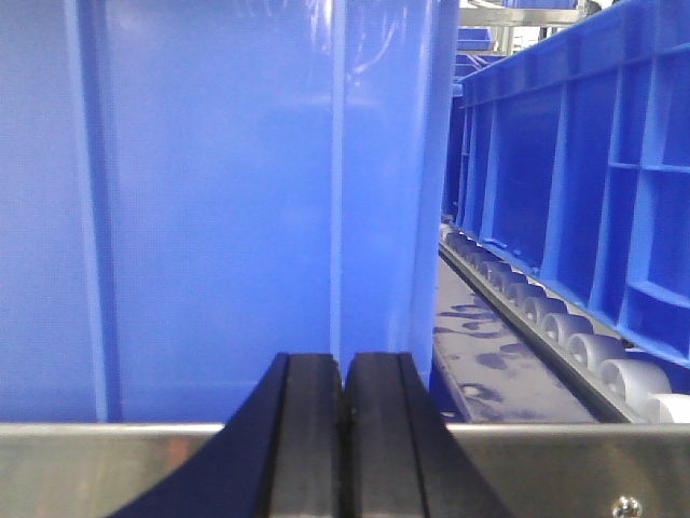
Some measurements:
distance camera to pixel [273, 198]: 18.0cm
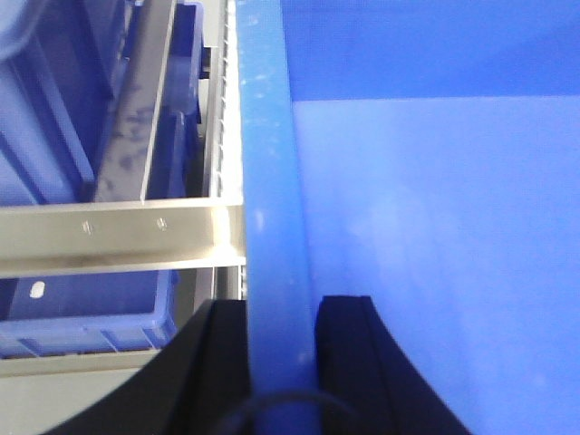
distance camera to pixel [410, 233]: 28.5cm
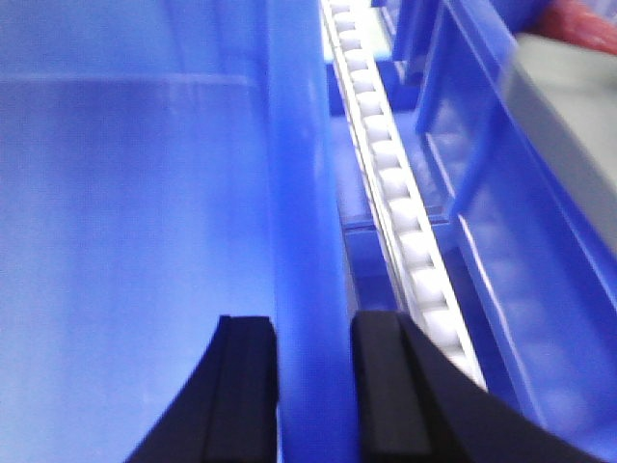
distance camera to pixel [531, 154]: 27.9cm
